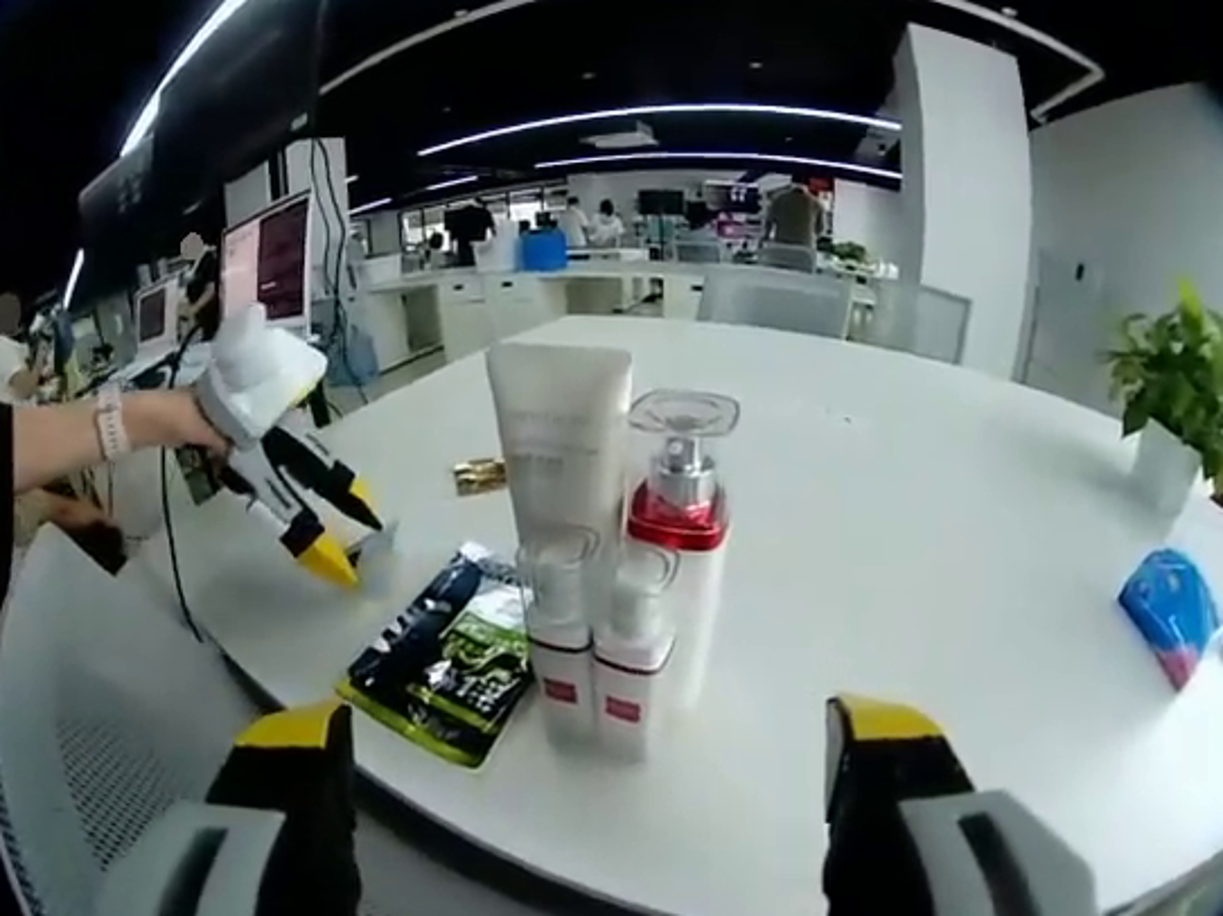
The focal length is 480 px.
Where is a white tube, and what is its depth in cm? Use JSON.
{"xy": [562, 398], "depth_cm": 16.7}
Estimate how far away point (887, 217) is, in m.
3.733
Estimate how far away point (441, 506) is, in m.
0.427
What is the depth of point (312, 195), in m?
0.501
